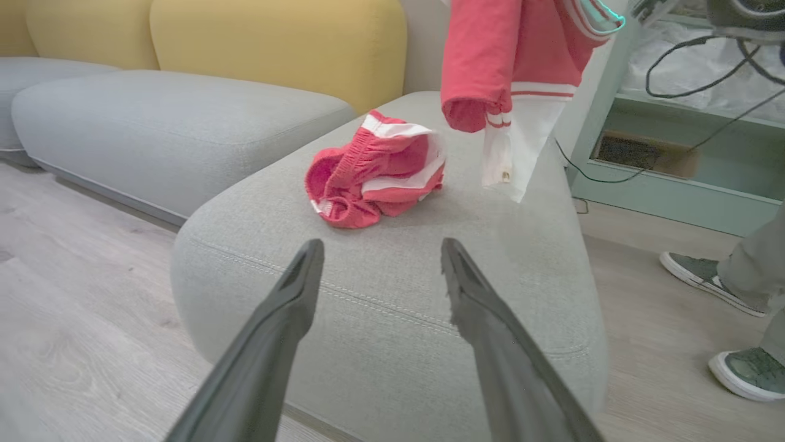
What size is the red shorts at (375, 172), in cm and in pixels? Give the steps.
Real span ≈ 16.2 cm
Edges: (321, 216), (430, 130)
Span in the image = √((430 − 321)² + (216 − 130)²) = 139 px
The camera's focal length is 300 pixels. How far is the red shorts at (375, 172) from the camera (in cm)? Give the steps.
Distance from the camera = focal length × real span ÷ span in the image = 300 × 16.2 ÷ 139 = 35.0 cm
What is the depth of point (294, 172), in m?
0.487
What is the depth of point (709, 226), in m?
1.144
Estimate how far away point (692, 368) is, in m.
0.616
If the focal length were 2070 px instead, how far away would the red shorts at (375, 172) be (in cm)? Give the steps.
Distance from the camera = focal length × real span ÷ span in the image = 2070 × 16.2 ÷ 139 = 241.3 cm
